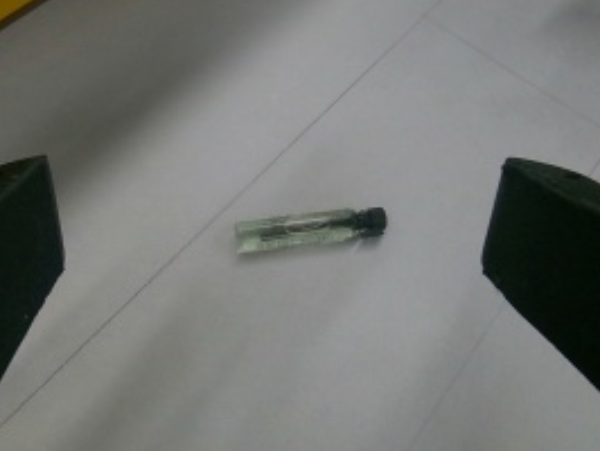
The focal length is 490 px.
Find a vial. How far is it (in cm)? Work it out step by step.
Location: (334, 226)
Opposite edges: (238, 237), (386, 219)
Size in the image = √((386 − 238)² + (237 − 219)²) = 149 px
Physical size ≈ 5.0 cm
Depth = focal length × physical size / size in the image = 490 × 5.0 / 149 = 16.4 cm
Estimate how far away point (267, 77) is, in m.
0.20
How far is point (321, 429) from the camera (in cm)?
14.4
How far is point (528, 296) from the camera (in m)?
0.09
